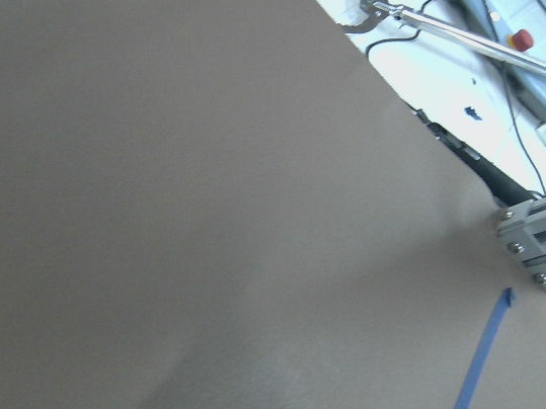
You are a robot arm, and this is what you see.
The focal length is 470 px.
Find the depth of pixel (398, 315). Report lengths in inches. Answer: Pixel (398, 315) sits 10.7 inches from the camera.
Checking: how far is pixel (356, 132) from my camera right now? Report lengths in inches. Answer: The distance between the camera and pixel (356, 132) comes out to 11.9 inches.
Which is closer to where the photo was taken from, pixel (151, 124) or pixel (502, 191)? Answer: Looking at pixel (151, 124) and pixel (502, 191), what sits nearer the lens is pixel (151, 124).
